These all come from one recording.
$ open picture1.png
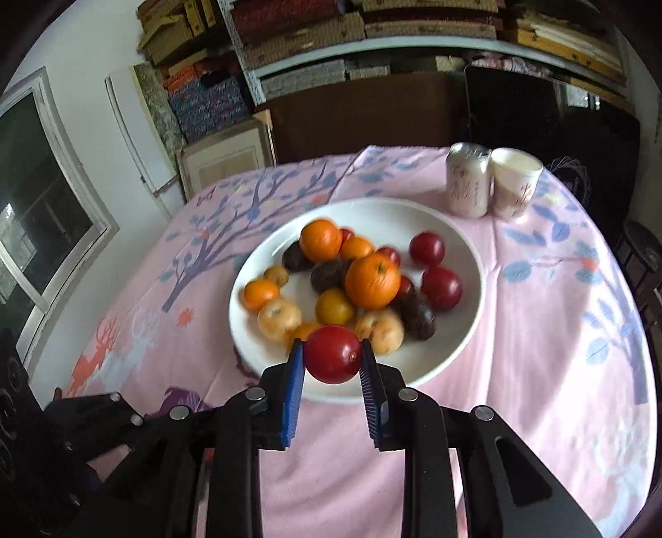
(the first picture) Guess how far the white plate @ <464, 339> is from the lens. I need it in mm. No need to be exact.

170

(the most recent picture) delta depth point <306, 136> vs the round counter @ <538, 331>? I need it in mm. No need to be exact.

833

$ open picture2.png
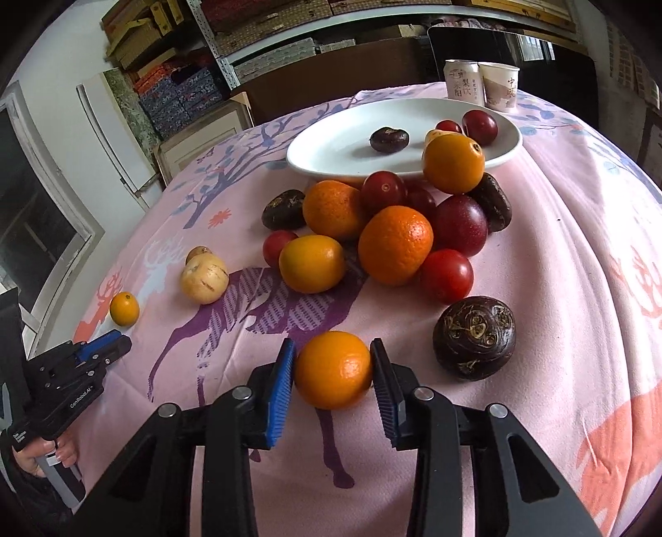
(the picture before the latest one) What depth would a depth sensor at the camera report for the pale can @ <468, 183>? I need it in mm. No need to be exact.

266

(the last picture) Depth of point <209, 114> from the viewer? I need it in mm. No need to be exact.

941

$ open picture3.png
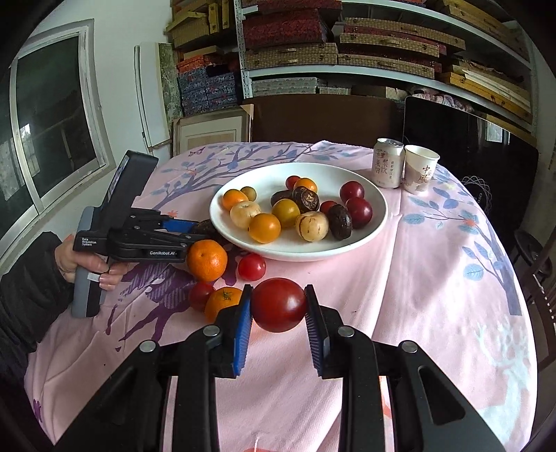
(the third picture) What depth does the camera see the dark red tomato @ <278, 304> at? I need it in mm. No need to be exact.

101

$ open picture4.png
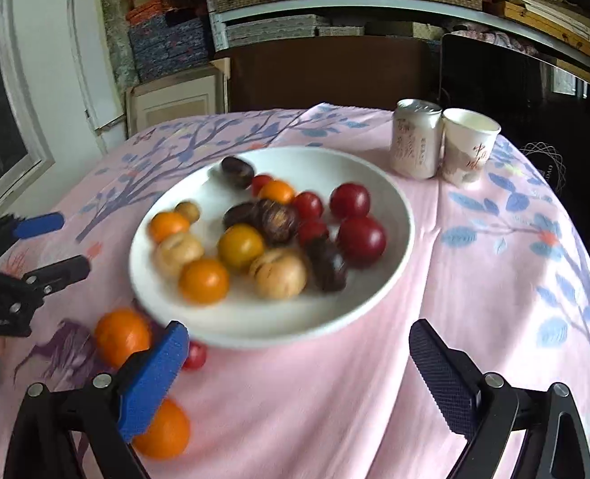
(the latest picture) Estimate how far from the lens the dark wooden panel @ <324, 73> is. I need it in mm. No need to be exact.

936

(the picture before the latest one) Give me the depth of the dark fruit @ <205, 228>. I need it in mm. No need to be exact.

278

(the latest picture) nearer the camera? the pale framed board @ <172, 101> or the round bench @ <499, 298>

round bench

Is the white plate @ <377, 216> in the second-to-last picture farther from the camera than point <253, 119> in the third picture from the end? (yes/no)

No.

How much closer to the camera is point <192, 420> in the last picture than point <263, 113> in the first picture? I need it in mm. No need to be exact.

784

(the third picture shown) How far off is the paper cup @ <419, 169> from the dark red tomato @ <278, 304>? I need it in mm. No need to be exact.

364

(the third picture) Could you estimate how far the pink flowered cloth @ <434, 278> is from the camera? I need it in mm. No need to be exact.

196

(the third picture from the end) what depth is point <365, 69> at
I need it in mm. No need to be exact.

796

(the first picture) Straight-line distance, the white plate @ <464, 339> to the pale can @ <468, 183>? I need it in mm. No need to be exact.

205

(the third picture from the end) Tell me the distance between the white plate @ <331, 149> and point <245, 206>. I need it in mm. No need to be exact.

123

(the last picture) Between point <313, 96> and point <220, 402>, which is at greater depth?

point <313, 96>

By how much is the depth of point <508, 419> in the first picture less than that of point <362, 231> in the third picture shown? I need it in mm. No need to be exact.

119

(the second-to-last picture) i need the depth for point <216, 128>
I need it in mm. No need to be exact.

1204

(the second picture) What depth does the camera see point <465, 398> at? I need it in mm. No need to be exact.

98

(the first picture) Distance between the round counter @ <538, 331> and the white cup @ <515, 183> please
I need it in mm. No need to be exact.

177

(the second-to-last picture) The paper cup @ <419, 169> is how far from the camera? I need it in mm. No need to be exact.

311

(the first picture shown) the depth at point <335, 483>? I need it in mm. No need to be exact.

150

